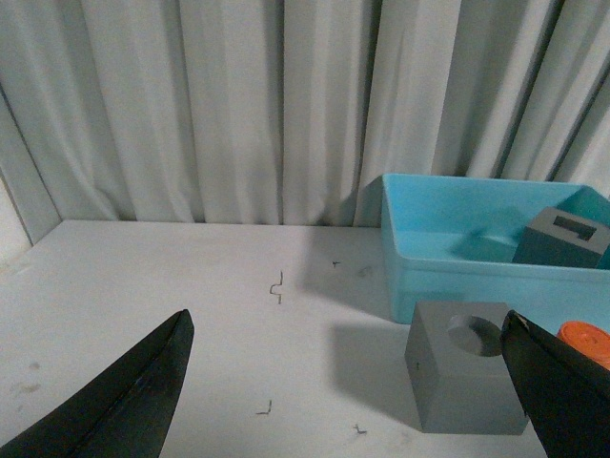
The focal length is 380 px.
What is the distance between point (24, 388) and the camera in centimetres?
37.6

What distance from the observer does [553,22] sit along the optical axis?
49.3 cm

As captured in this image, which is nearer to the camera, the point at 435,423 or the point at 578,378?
the point at 578,378

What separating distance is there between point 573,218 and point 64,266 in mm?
727

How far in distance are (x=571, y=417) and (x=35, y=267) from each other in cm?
64.7

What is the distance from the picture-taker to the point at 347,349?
42.8 centimetres

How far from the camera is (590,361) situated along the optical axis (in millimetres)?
79

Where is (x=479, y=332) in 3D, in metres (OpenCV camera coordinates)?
(0.166, 0.093, 0.359)

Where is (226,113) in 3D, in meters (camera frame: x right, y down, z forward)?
(-0.112, -0.173, 0.542)

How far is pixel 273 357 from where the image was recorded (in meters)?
0.42

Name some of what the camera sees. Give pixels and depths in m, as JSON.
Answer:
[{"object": "round-recess cube", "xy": [464, 364], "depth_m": 0.309}]

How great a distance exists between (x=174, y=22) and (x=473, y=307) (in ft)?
1.63

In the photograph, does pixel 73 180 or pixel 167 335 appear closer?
pixel 167 335

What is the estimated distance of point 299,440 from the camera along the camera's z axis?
1.110 feet

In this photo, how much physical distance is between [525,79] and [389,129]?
0.20 m

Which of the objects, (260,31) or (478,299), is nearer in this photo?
(478,299)

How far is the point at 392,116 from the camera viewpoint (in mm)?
533

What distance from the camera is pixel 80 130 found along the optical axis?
1.852 ft
